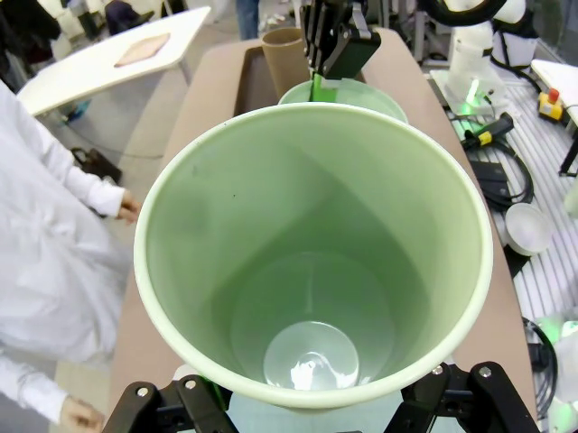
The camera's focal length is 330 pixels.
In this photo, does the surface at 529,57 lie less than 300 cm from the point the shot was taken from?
yes
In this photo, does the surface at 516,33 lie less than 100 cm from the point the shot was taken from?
no
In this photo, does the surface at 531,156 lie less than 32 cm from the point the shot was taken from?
no
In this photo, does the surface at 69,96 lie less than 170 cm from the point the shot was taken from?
yes
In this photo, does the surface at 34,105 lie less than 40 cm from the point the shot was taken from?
no
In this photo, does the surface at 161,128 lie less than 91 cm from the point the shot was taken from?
no
